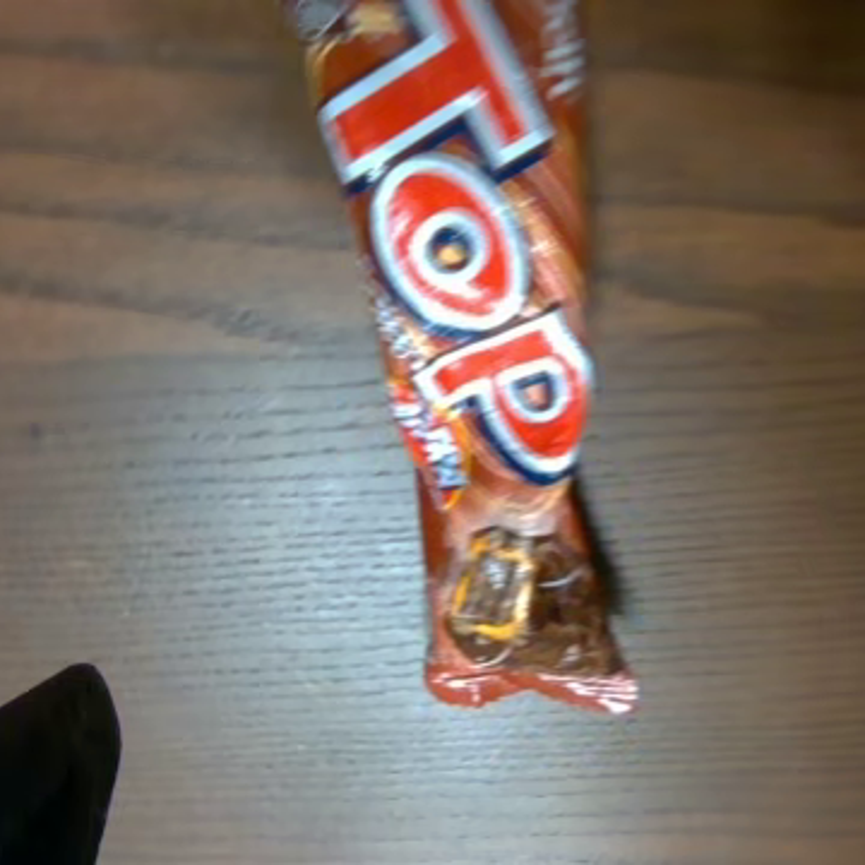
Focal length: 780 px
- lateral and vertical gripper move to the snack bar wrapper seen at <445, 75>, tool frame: Left 0.2 in; up 2.8 in.
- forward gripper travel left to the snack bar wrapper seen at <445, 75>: 2.5 in.
